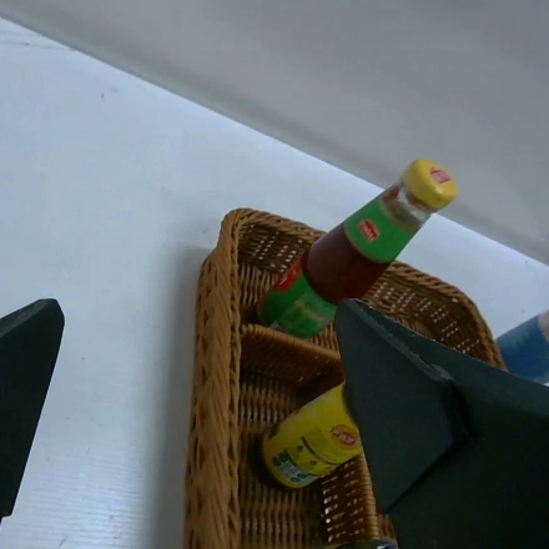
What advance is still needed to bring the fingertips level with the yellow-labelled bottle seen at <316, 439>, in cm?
1.6 cm more.
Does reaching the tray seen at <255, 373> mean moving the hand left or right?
Hmm, right.
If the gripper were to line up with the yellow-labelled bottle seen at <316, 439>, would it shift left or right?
Confirmed: right.
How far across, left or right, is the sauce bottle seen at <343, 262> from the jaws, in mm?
It's 93 mm right.
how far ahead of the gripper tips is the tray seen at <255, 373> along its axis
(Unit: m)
0.089 m along the approach axis.
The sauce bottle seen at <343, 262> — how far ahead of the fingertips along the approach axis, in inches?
Approx. 4.8 in.
